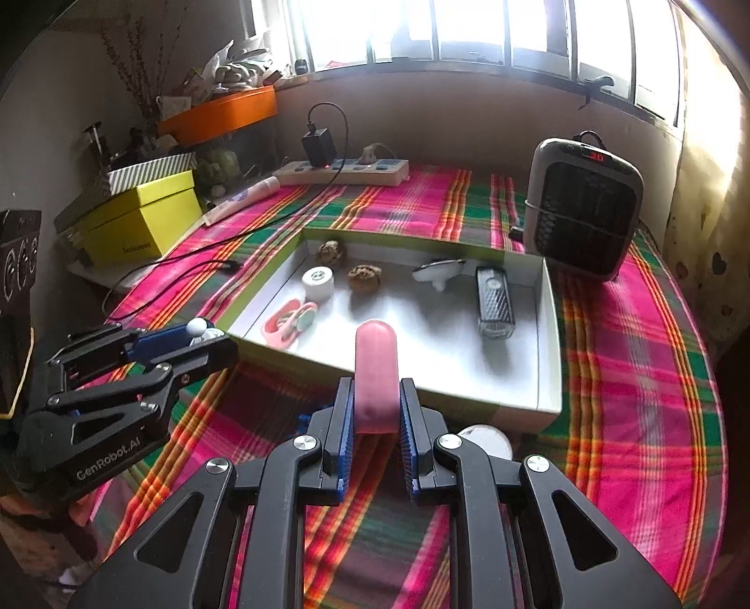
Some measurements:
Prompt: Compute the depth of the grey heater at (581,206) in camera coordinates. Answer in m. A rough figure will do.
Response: about 0.20m

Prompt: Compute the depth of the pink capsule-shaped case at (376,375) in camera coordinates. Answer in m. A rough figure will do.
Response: about 0.11m

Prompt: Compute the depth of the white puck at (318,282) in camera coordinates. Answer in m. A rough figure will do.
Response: about 0.24m

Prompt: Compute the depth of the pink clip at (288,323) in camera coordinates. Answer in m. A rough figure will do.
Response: about 0.22m

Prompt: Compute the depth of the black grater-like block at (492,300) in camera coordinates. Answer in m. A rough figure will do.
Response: about 0.21m

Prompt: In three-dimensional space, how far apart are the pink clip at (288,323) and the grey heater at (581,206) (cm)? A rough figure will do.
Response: about 27cm

